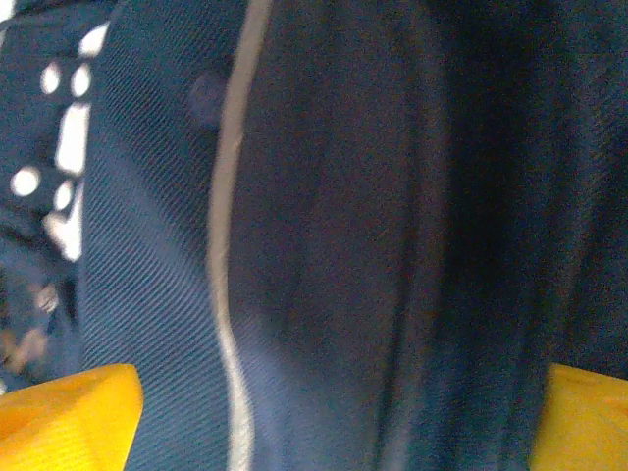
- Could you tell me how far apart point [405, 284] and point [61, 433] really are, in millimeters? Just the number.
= 92
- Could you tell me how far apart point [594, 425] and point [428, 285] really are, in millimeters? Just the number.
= 58
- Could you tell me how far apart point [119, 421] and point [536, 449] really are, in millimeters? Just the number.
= 91
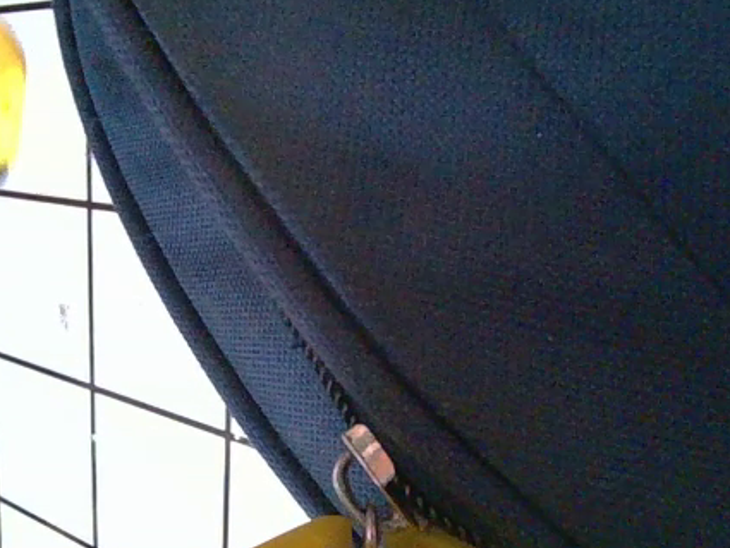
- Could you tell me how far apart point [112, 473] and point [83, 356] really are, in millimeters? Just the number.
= 67
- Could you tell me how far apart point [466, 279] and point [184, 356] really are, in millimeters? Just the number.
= 265
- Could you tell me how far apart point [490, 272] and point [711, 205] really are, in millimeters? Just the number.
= 27
